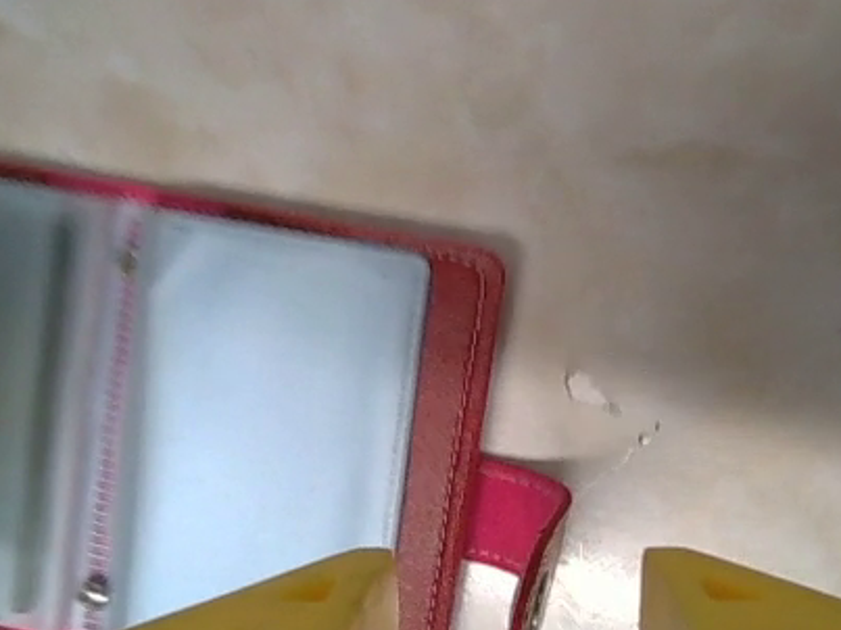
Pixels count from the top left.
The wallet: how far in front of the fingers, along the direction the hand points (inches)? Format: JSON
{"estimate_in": 3.0}
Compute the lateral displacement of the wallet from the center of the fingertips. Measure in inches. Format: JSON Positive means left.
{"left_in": 2.7}
